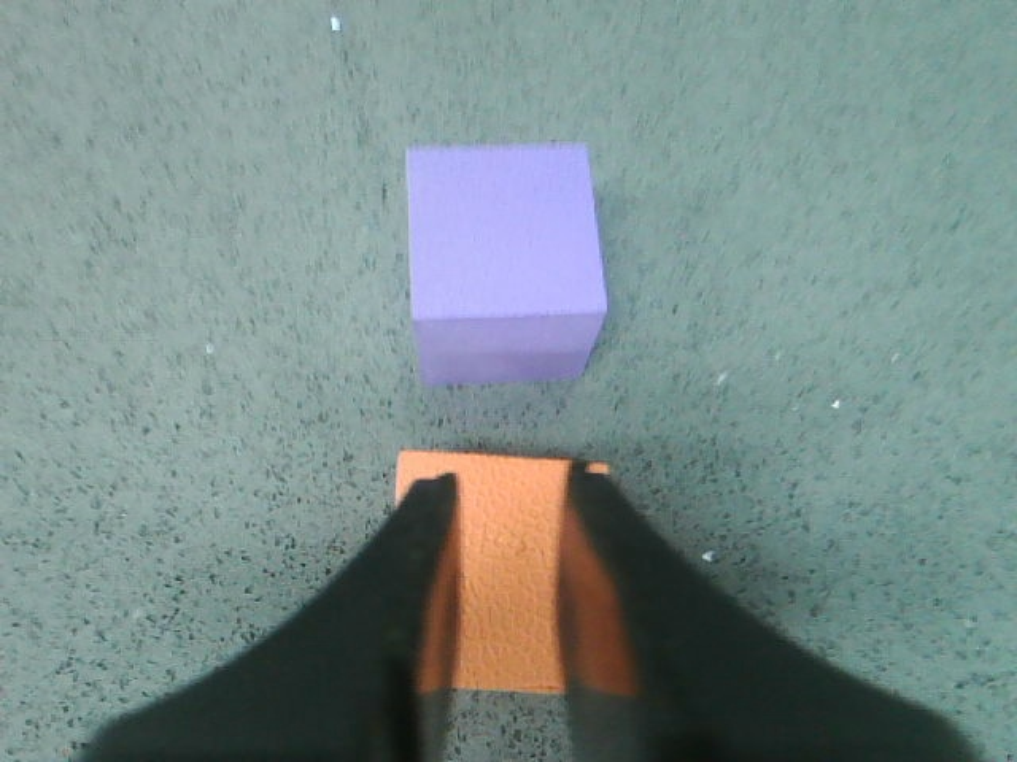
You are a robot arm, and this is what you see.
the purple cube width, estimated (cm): 5.9
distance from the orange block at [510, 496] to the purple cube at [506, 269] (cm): 7.1
